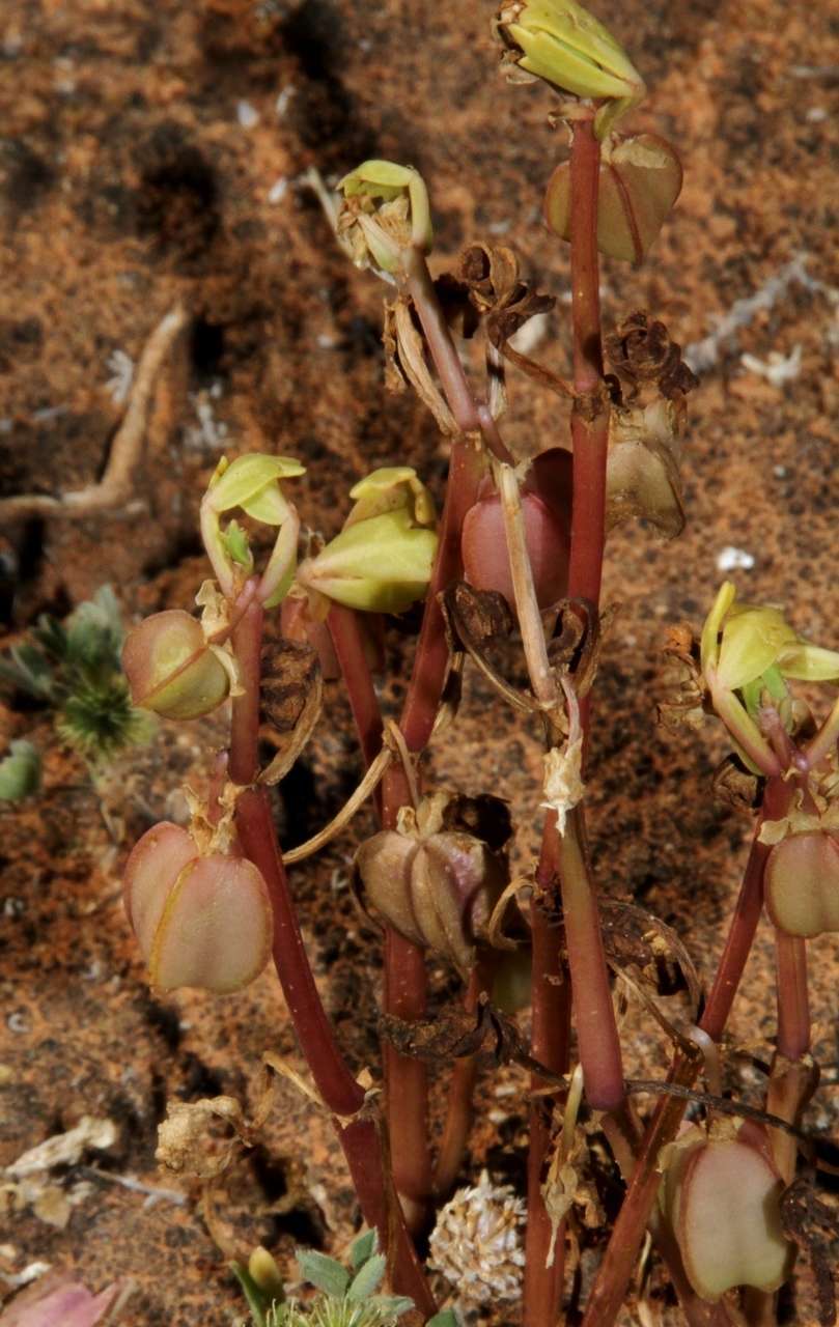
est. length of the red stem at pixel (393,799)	5.8 centimeters
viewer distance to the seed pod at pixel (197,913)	15.0 centimeters
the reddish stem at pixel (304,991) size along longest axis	5.1 centimeters
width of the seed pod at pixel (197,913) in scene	1.2 centimeters
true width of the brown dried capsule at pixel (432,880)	1.1 centimeters
